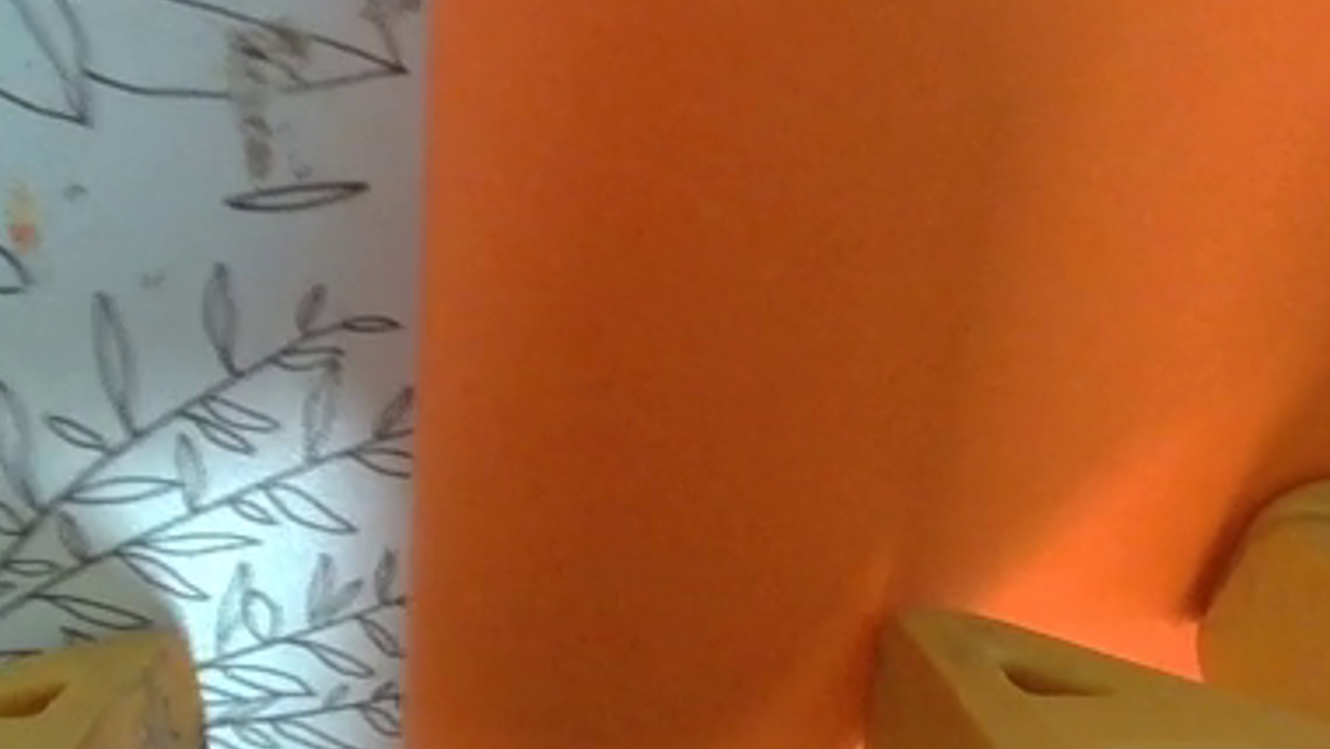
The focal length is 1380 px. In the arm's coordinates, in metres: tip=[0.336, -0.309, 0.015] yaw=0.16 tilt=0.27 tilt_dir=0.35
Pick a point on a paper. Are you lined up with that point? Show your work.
Paper: pixel (967, 33)
Where the gripper would land: (512, 655)
Error right in the image ≈ 0.029 m
Error up in the image ≈ 0.043 m
Image right, in the arm's axes = (cos(yaw), sin(yaw)) = (cos(0.16), sin(0.16)) = (0.987, 0.159)
Image up, in the arm's axes = (-sin(yaw), cos(yaw)) = (-0.159, 0.987)
Move = error right × image right + error up × image up = 0.029 × (0.987, 0.159) + 0.043 × (-0.159, 0.987) = (0.022, 0.047) m
Target = tip + move = (0.336, -0.309) + (0.022, 0.047) = (0.358, -0.262) m
Length of the move = √(0.022² + 0.047²) = 0.052 m
Lined up (within 0.02 m)? 0.052 ≥ 0.02, so no
